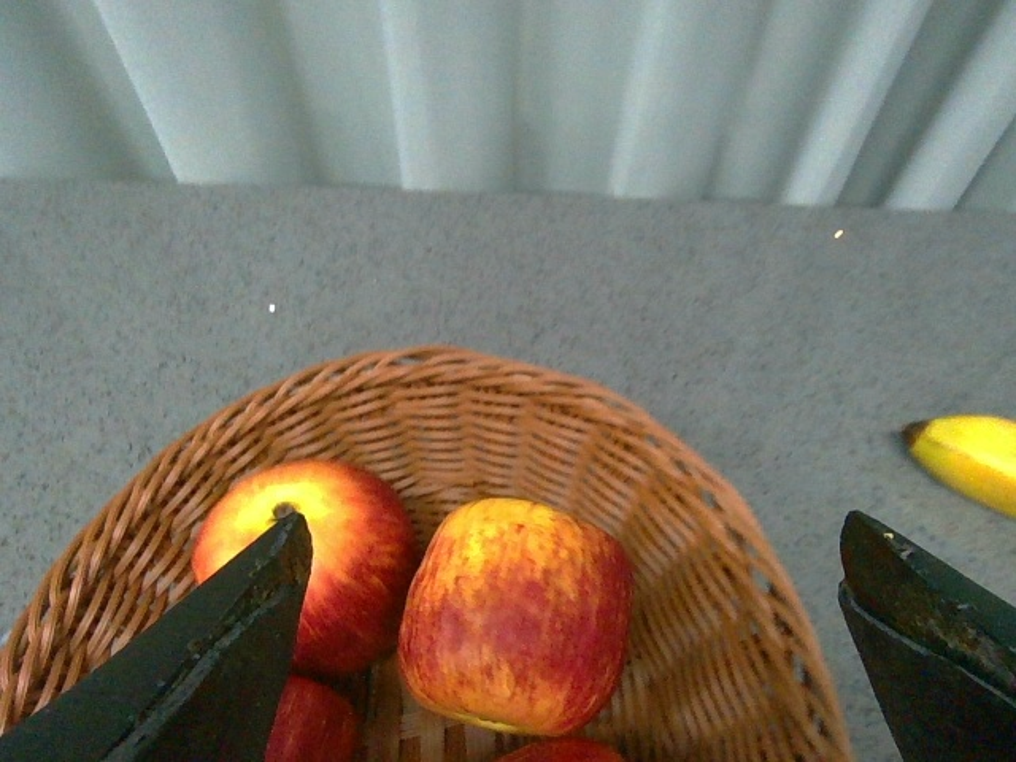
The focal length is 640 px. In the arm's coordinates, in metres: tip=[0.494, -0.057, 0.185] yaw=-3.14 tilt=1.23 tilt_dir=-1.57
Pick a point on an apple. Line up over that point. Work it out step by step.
Apple: at (518, 610)
Spot straight below the gripper: (533, 683)
Offset right in the image ~ -0.004 m
Offset up in the image ~ 0.017 m
Image right, in the arm's axes = (cos(yaw), sin(yaw)) = (cos(-3.14), sin(-3.14)) = (-1.000, -0.002)
Image up, in the arm's axes = (-sin(yaw), cos(yaw)) = (0.002, -1.000)
Move = offset right * image right + offset up * image up = -0.004 * (-1.000, -0.002) + 0.017 * (0.002, -1.000) = (0.004, -0.017) m
Goal = tip + move = (0.494, -0.057) + (0.004, -0.017) = (0.498, -0.074) m
Distance to move = sqrt(0.004**2 + (-0.017)**2) = 0.017 m
Lined up before moving (within 0.02 m)? 0.017 < 0.02, so yes
